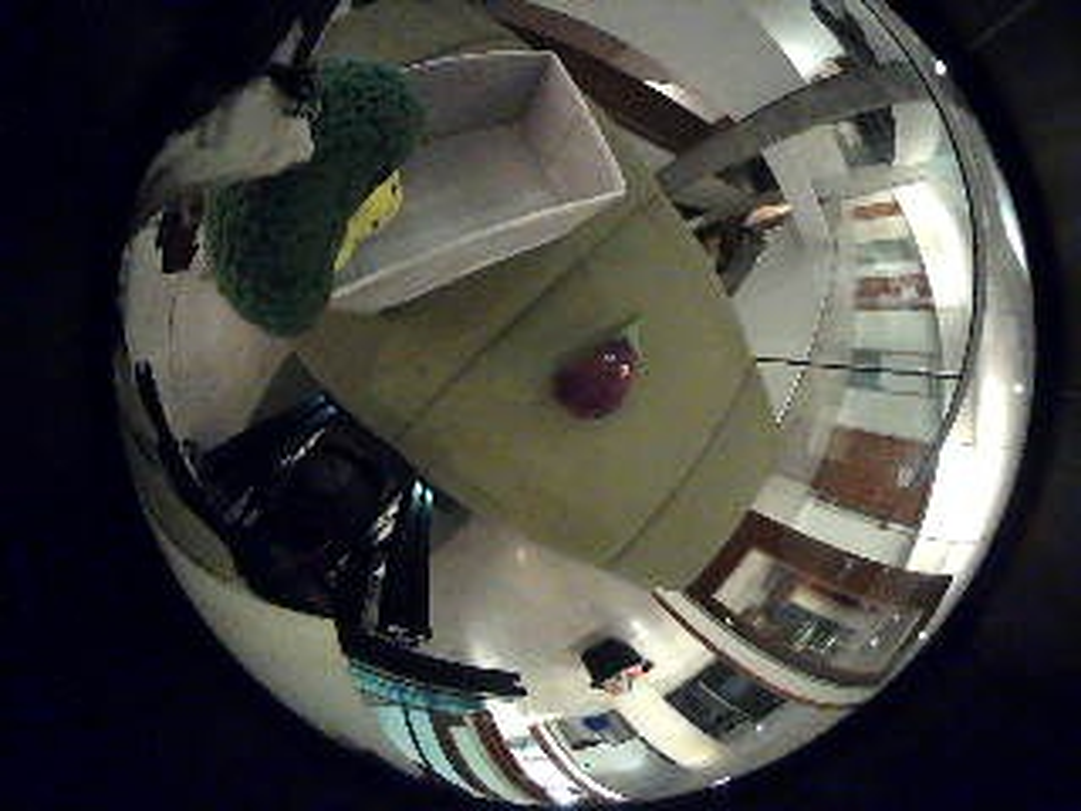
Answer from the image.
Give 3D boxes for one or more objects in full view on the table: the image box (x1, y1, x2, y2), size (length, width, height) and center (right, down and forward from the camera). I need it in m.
1. purple onion: [554, 321, 642, 419], [0.182, 0.083, 0.101], [0.101, -0.064, 0.383] m

